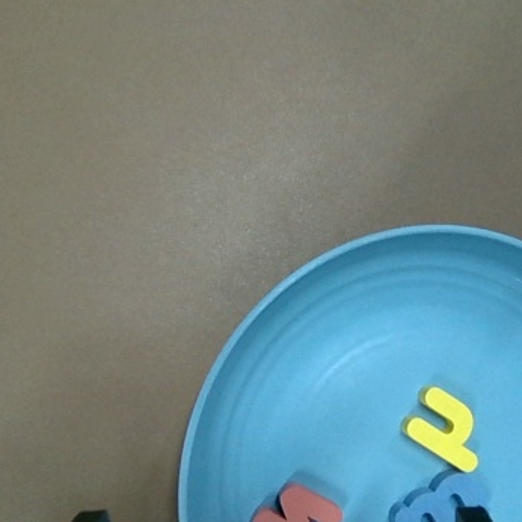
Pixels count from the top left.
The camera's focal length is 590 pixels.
What is the lateral distance, with direction, from the gripper tips to the blue plate at pixel [472, 313]? Give it in millimeters.
74mm right
If the end effector travels 200mm straight along where it's pointed, does it stop short of the blue plate at pixel [472, 313]? Yes or no?
no
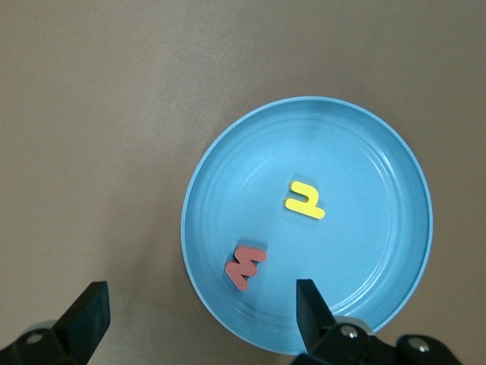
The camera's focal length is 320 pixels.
What is the lateral distance, with direction, from the gripper tips to the blue plate at pixel [364, 254]? Give it in millimeters.
129mm right
If the end effector travels 200mm straight along where it's pointed, does it stop short of the blue plate at pixel [364, 254]? Yes or no?
no
